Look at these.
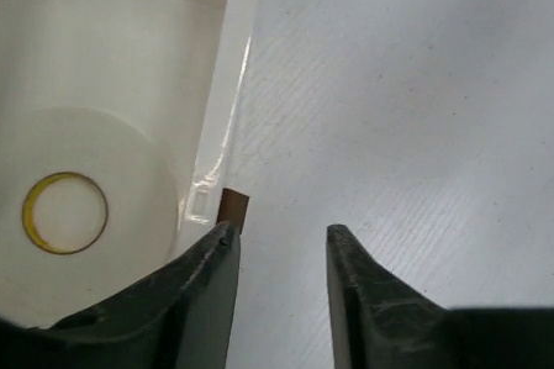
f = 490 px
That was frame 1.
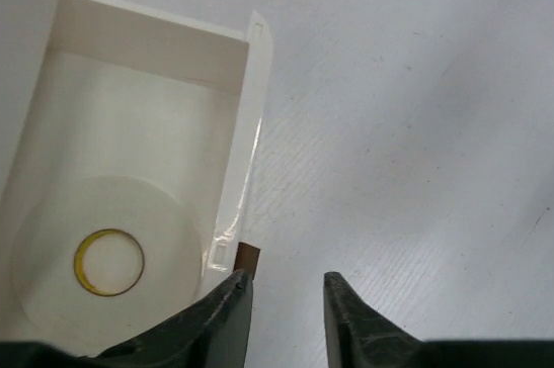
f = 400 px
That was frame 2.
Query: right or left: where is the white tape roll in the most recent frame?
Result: left
